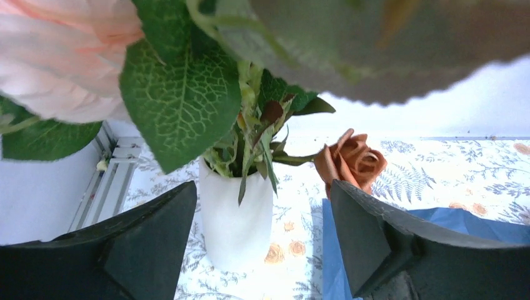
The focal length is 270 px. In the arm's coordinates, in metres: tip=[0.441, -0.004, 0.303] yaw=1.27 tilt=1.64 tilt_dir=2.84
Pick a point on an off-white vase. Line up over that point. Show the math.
Off-white vase: at (236, 225)
Going straight down, the gripper lands: below the picture
Gap right in the picture ≈ -0.021 m
Gap up in the picture ≈ 0.054 m
Picture right, in the arm's axes = (cos(yaw), sin(yaw)) = (cos(1.27), sin(1.27)) = (0.296, 0.955)
Picture up, in the arm's axes = (-sin(yaw), cos(yaw)) = (-0.955, 0.296)
Move = gap right * picture right + gap up * picture up = -0.021 * (0.296, 0.955) + 0.054 * (-0.955, 0.296) = (-0.058, -0.004) m
New position = tip + move = (0.441, -0.004) + (-0.058, -0.004) = (0.383, -0.008) m
Distance to move = sqrt((-0.058)^2 + (-0.004)^2) = 0.058 m
Lined up to begin with (within 0.02 m)? 0.058 >= 0.02, so no
